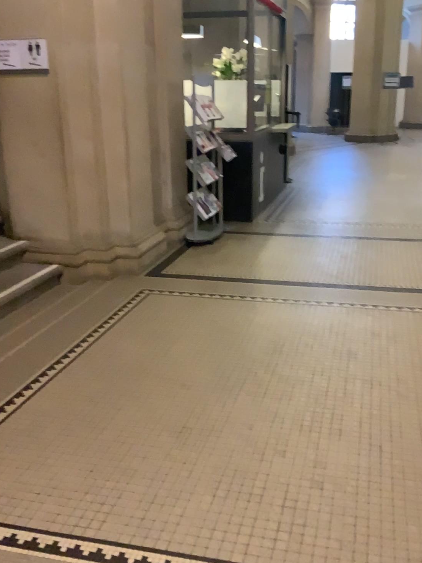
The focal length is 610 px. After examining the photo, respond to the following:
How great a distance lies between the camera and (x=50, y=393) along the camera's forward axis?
10.3 feet

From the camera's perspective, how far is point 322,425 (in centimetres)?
278

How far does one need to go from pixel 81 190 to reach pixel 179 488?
3059 mm

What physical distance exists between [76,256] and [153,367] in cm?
189

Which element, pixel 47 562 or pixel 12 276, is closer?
pixel 47 562

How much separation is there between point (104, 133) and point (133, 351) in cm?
205

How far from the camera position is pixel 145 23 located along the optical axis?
16.0ft

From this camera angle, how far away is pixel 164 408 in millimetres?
2955

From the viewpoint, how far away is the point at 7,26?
4498mm

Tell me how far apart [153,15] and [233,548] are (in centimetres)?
424

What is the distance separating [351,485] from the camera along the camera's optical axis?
2355 millimetres

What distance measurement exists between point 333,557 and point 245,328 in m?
2.05

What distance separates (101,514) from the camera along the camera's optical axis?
223 cm

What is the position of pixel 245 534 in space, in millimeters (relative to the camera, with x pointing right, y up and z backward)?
(119, -874, -2114)

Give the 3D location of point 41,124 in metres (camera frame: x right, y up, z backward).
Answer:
(-1.30, 1.21, -4.69)

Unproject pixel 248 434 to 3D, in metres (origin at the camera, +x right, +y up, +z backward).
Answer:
(0.17, -0.68, -2.72)

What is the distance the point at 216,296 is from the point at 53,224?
147 cm

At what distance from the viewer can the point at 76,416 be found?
290cm

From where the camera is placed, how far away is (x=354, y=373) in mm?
3276
